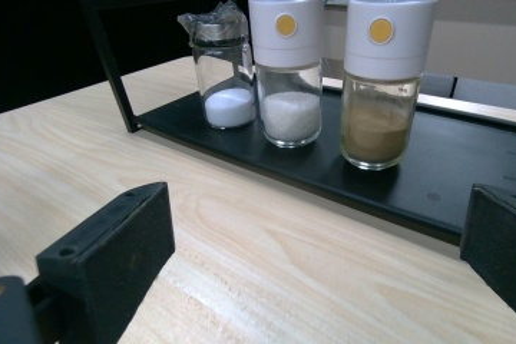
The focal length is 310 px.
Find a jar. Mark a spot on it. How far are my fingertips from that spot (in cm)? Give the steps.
Where the fingertips would meet: pixel (312, 190), depth ≈ 11.2 cm
Jar: pixel (287, 20), depth ≈ 23.1 cm
Forward = object depth - fingertip depth = 23.1 - 11.2 = 11.9 cm
Right of the fingertips ≈ -0.9 cm
Down from the fingertips ≈ -11.9 cm
Distance = √(forward² + right² + down²) = √(11.9² + (-0.9)² + (-11.9)²) = 16.9 cm
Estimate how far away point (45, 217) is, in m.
0.25
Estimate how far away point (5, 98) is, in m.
0.79
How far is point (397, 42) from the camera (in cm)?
20.3
